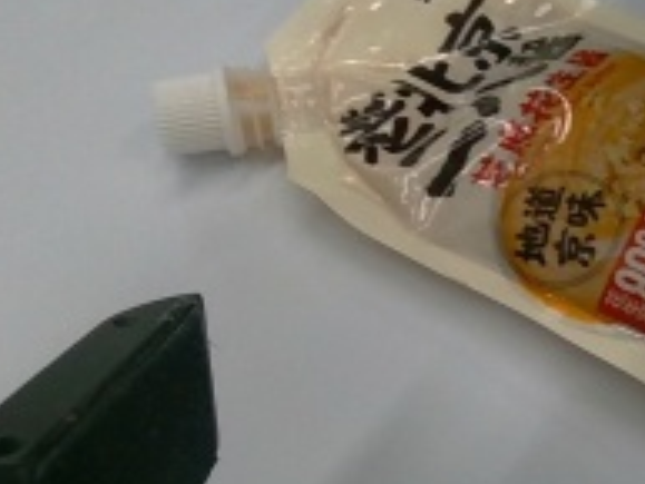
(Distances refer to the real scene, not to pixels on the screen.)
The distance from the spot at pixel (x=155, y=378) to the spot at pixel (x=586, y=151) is 3.8 in.
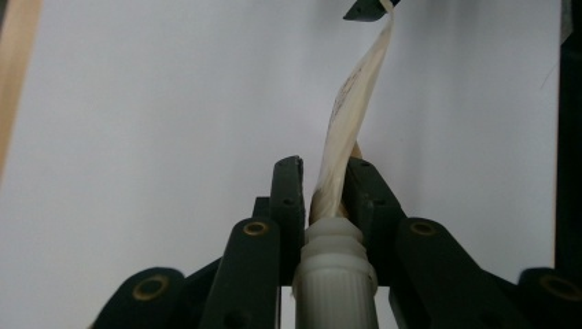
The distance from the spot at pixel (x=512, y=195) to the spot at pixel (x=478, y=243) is 1.6 in.
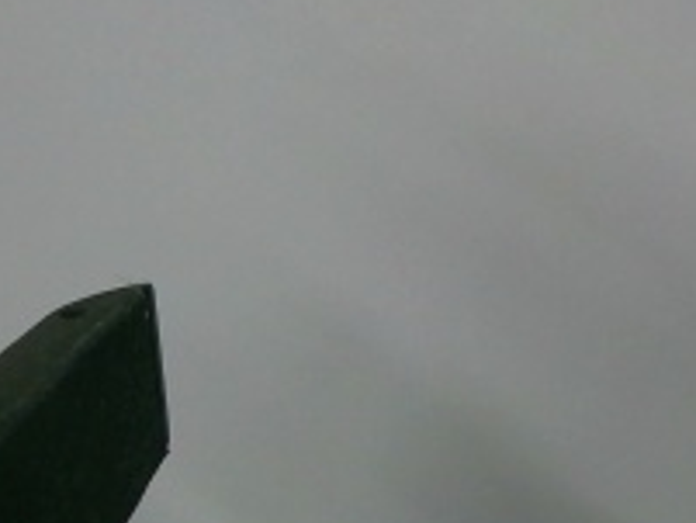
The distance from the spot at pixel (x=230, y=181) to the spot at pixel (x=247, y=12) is 2.4 in.
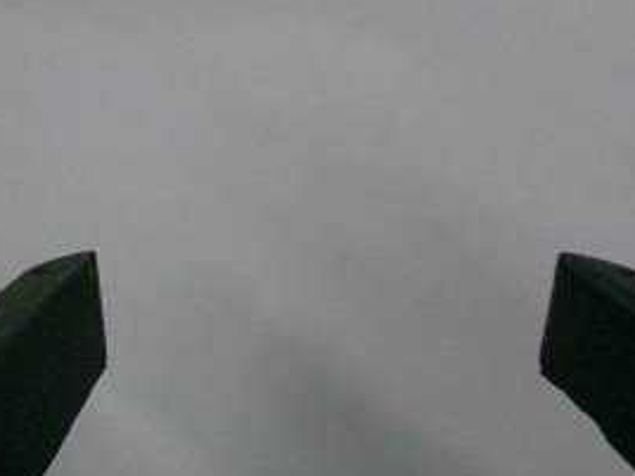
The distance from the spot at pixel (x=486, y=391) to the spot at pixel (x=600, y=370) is 2.9 in.
